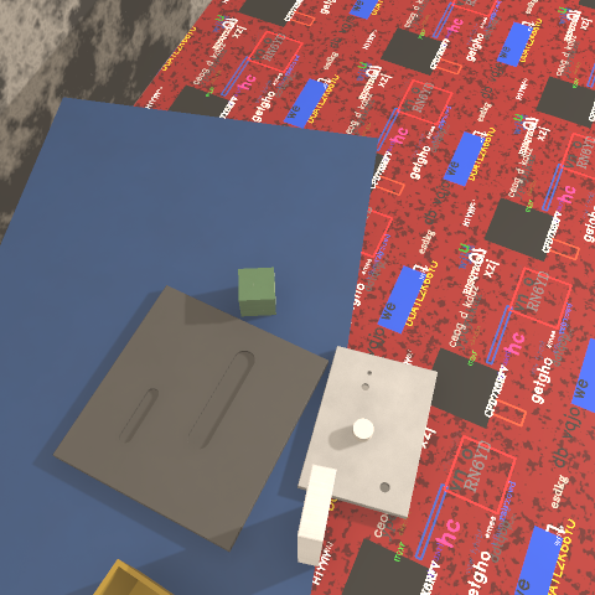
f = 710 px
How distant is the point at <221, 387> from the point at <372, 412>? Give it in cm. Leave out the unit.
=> 14.7
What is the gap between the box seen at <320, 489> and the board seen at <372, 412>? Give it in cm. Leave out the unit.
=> 0.9
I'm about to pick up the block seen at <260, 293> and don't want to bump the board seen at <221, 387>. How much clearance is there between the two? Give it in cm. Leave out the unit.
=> 0.7
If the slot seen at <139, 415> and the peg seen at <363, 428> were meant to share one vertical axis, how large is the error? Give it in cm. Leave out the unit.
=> 21.0
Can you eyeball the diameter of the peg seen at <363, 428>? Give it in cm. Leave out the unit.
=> 1.9
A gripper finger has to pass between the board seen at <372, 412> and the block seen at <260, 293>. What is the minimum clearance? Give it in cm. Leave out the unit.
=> 7.2
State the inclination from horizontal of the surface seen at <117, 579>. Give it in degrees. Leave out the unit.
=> 89
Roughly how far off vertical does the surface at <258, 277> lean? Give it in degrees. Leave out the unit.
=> 90
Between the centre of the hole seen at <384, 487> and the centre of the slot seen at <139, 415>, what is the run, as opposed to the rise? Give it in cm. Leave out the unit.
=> 23.7
